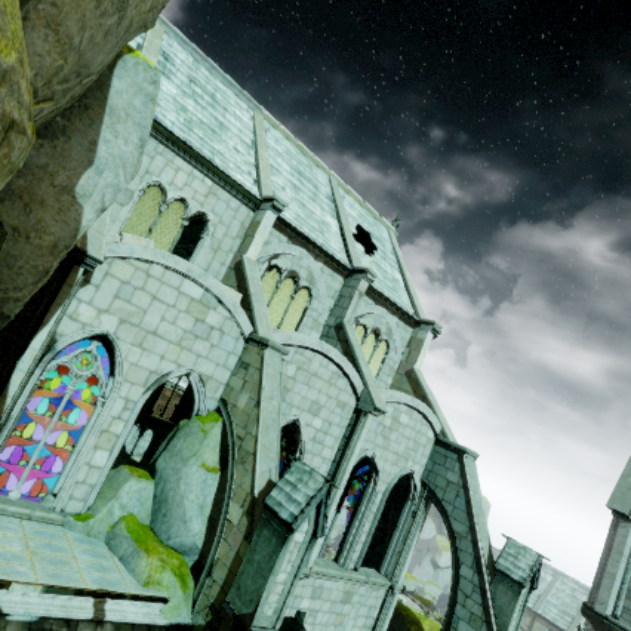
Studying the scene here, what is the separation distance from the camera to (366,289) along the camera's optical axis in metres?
23.1

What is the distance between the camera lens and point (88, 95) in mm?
6841

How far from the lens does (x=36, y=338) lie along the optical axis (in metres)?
10.3

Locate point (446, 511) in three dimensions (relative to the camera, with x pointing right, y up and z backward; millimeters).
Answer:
(5208, -7954, -20980)

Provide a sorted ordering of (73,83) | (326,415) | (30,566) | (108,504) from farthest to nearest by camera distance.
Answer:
(326,415) > (108,504) > (30,566) > (73,83)

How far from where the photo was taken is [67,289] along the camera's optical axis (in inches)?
415

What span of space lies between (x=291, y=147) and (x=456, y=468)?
16839mm

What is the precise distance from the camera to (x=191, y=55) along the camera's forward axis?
64.7 ft

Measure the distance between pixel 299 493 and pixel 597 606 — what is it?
55.1ft

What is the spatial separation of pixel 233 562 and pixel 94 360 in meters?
6.00

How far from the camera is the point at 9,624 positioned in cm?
862

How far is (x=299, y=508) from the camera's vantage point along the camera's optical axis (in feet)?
35.3

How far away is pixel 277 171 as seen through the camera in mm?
21153

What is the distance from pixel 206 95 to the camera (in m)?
19.1

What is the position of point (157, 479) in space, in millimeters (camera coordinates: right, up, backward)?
(-4438, -4493, -13094)

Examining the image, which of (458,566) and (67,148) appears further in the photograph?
(458,566)

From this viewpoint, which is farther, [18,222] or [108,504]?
[108,504]

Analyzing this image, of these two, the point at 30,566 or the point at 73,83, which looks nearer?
the point at 73,83

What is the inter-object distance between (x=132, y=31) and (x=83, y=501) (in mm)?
11226

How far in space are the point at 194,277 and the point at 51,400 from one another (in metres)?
17.1

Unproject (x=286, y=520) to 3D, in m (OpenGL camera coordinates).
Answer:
(-0.70, -4.40, -10.66)

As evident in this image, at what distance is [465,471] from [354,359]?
665cm

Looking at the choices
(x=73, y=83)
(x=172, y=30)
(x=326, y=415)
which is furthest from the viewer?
(x=172, y=30)
